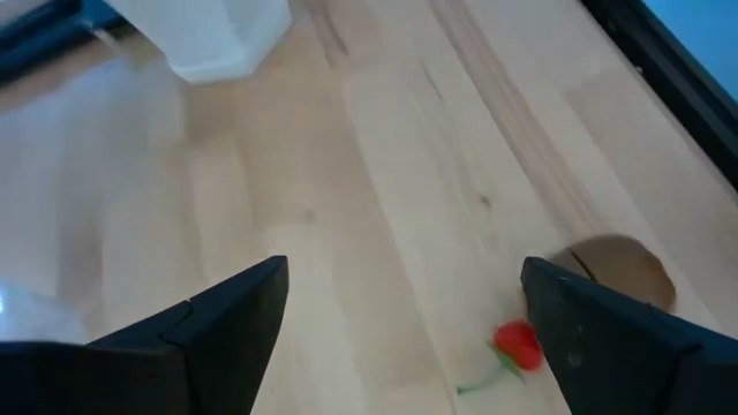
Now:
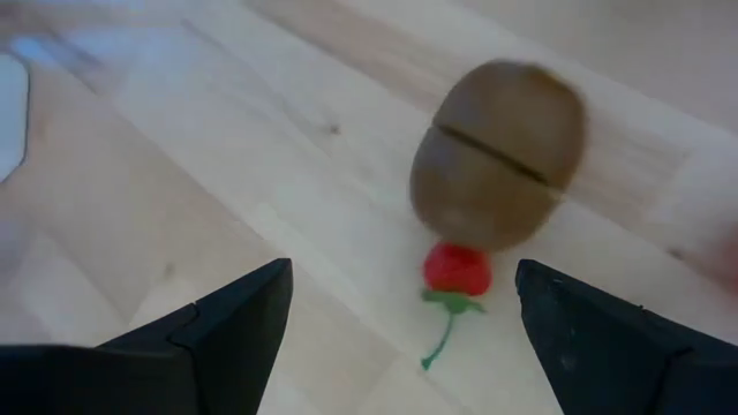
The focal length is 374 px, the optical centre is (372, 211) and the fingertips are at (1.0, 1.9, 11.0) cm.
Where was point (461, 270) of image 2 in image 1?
[524, 347]
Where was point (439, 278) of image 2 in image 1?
[504, 342]
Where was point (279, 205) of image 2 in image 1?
[416, 223]
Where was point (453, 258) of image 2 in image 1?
[524, 335]
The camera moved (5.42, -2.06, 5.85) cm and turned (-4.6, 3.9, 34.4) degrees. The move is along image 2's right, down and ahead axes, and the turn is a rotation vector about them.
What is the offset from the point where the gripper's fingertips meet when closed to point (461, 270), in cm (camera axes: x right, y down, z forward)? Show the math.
Match in image 1: (524, 347)
Lens distortion: small
Corrected for the turn = (524, 347) rotated by (4.6, -3.9, -34.4) degrees = (533, 216)
Disparity in x = 533 - 461 = 72 px
Pixels from centre = 533 - 372 = 161 px
Depth = (focal length × move right - pixels from centre × move ahead) / disparity = (374 × 5.42 - 161 × 5.85) / 72 = (2027.08 - 941.85) / 72 = 1085.23 / 72 = 15.1 cm
Right of the camera = (x - centre x) × depth / focal length = (461 - 372) × 15.1 / 374 = 3.6 cm
Down from the camera = (y - centre y) × depth / focal length = (270 - 211) × 15.1 / 374 = 2.4 cm
Offset = (right, down, depth) - fingertips = (3.6, 2.4, 15.1) - (1.0, 1.9, 11.0) = (2.6, 0.5, 4.1) cm
Would closing now pinch that exact spot? no
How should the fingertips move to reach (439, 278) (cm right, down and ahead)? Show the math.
Match in image 1: (504, 342)
Lens distortion: small
Corrected for the turn = (504, 342) rotated by (4.6, -3.9, -34.4) degrees = (515, 223)
Disparity in x = 515 - 439 = 76 px
Pixels from centre = 515 - 372 = 143 px
Depth = (focal length × move right - pixels from centre × move ahead) / disparity = (374 × 5.42 - 143 × 5.85) / 76 = (2027.08 - 836.55) / 76 = 1190.53 / 76 = 15.7 cm
Right of the camera = (x - centre x) × depth / focal length = (439 - 372) × 15.7 / 374 = 2.8 cm
Down from the camera = (y - centre y) × depth / focal length = (278 - 211) × 15.7 / 374 = 2.8 cm
Offset = (right, down, depth) - fingertips = (2.8, 2.8, 15.7) - (1.0, 1.9, 11.0) = (1.8, 0.9, 4.7) cm
Would closing now pinch that exact spot? no
